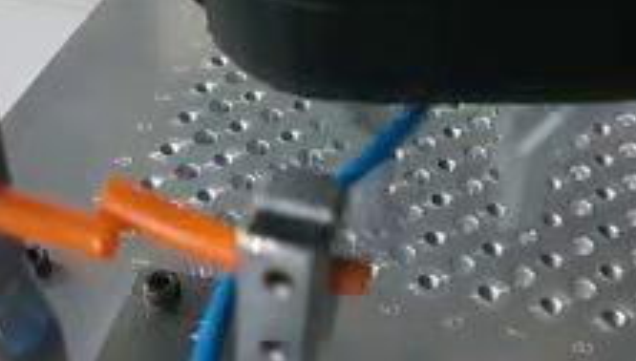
> If I'm looking through this camera, how far away is the surface at x=353, y=325?
26.7 cm.
> How far away from the viewer does the surface at x=413, y=224 sit?
30.1 cm.
> 14 cm: is the surface at x=73, y=265 farther than that from the camera?
Yes.
